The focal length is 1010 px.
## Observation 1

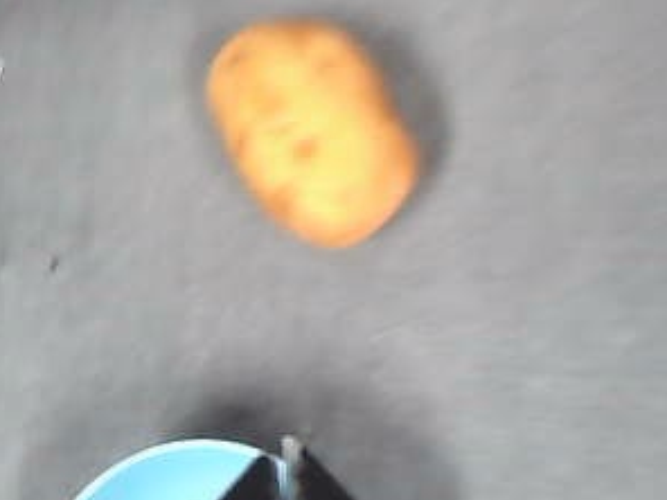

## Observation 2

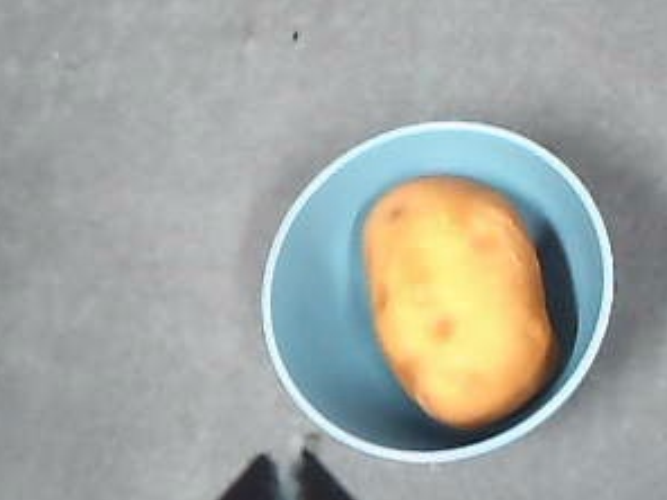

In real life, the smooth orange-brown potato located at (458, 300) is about 88 mm long.
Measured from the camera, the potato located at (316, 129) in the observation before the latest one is 345 mm away.
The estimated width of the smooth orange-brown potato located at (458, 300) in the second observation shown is 59 mm.
